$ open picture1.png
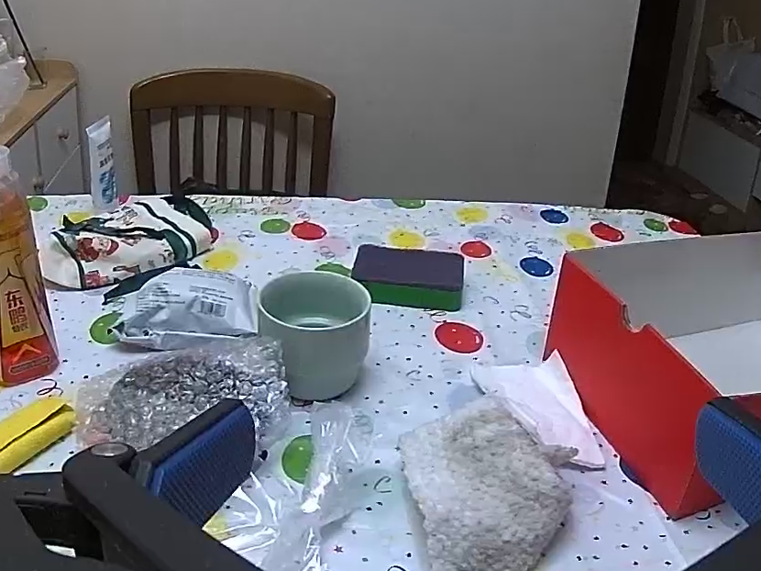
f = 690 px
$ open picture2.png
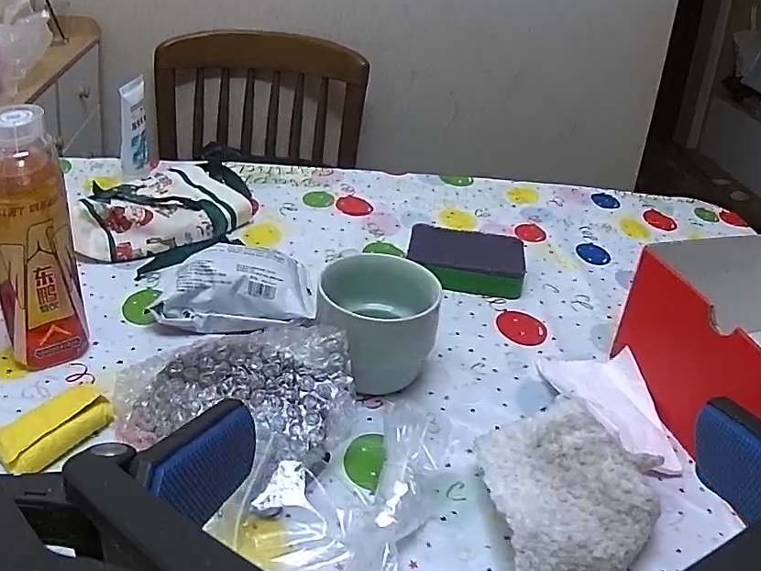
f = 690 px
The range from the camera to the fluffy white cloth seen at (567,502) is 35.9 centimetres.
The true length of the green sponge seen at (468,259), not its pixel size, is 10.5 centimetres.
